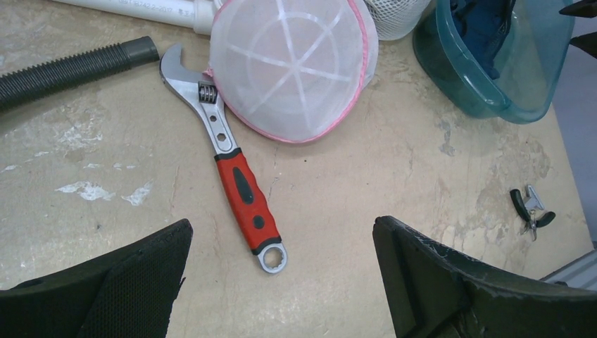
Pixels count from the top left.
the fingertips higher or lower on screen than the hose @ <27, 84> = lower
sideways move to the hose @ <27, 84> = left 21.2 cm
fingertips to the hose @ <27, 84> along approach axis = 13.1 cm
